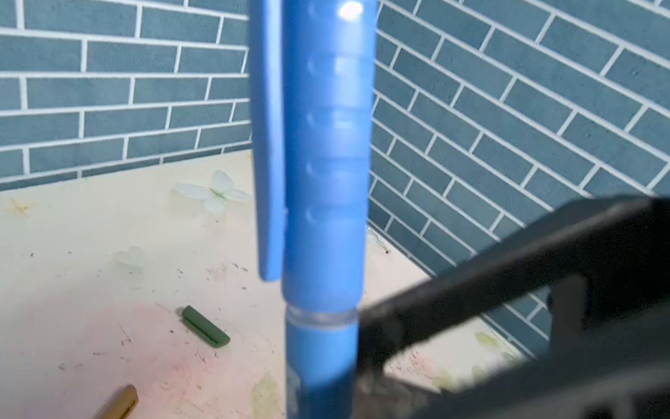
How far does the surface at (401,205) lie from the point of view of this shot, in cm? Roughly 77.0 centimetres
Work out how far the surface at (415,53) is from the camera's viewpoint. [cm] Roughly 69.5 centimetres
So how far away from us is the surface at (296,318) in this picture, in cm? Roughly 5.8 centimetres
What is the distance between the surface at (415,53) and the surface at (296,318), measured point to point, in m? Roughly 0.695 metres
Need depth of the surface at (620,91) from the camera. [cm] Roughly 55.3 centimetres
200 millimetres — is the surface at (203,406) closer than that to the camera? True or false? False
